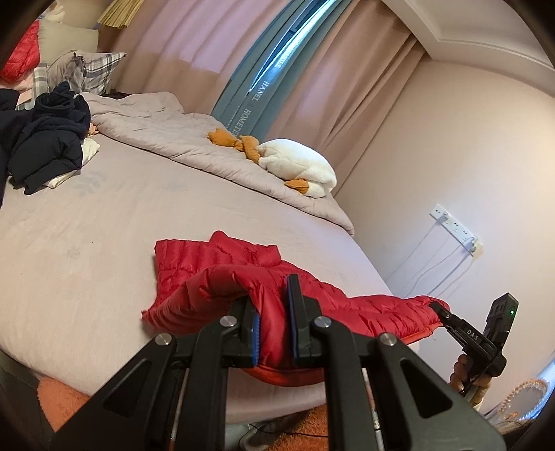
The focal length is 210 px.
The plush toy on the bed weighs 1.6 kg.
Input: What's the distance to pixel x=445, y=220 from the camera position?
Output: about 99.8 centimeters
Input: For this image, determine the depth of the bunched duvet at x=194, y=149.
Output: about 81.8 centimeters
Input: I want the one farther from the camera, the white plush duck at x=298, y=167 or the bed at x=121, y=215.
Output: the white plush duck
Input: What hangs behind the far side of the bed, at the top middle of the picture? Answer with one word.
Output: Curtains
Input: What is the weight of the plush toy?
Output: 1.6 kg
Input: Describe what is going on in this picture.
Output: A red piece of clothing is spread over the edge of a pale bed, and a black gripper held by a hand on the right is pulling on one end of it. A bunched duvet and a white and orange plush toy lie toward the back of the bed. Dark clothes are piled on the left, and curtains hang behind.
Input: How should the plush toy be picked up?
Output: Gently, around its soft body
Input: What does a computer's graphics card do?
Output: It produces the images that are shown on the screen.
